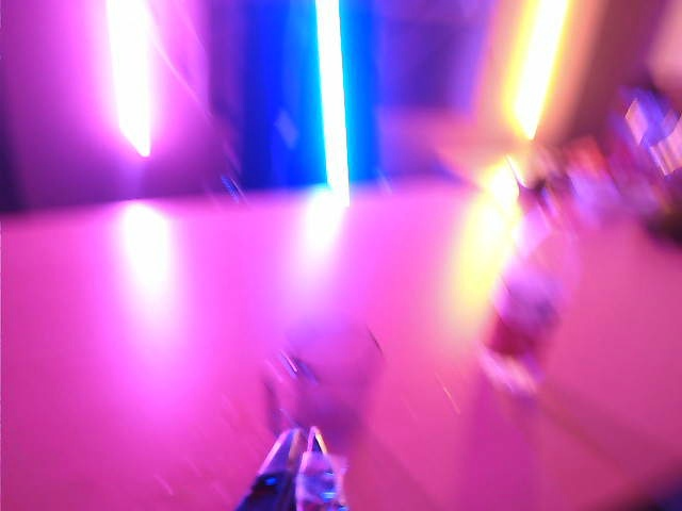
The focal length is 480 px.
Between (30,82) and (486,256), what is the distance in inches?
60.45

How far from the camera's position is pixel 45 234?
841 millimetres

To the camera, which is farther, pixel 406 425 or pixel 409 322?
pixel 409 322

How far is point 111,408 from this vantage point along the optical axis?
496 mm

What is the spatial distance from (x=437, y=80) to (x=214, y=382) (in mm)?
1872

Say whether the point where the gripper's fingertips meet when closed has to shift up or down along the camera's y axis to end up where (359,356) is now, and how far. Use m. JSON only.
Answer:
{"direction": "down", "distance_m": 0.057}

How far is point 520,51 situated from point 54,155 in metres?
1.810

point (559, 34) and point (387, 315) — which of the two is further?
point (559, 34)

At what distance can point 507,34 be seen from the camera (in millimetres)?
2021

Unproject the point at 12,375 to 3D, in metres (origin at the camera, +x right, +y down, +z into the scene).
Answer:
(-0.368, 0.129, 0.529)

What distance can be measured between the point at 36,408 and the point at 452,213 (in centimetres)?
82.0

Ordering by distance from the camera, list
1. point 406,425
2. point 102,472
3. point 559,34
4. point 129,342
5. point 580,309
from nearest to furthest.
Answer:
point 102,472, point 406,425, point 129,342, point 580,309, point 559,34

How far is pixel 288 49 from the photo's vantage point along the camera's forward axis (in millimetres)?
1634

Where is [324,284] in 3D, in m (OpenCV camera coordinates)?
(-0.040, 0.043, 0.747)

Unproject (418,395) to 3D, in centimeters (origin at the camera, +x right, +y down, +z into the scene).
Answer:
(7.6, 15.5, 54.0)

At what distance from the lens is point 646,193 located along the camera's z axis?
3.620 ft

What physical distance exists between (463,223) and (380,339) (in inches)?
18.35

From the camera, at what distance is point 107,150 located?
1677 mm

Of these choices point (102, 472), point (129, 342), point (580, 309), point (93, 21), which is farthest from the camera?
point (93, 21)

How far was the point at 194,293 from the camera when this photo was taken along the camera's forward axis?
70.2 centimetres

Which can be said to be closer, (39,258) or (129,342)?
(129,342)

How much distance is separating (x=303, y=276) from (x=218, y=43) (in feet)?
3.849

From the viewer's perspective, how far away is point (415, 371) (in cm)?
57.8

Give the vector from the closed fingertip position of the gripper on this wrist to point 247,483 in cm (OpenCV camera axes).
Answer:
(-8.1, 16.2, 33.3)

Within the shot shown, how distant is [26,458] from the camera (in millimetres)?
435

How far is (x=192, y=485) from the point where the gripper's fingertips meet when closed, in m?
0.387

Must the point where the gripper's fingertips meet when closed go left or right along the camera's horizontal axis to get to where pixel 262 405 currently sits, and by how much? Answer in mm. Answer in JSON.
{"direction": "left", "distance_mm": 83}
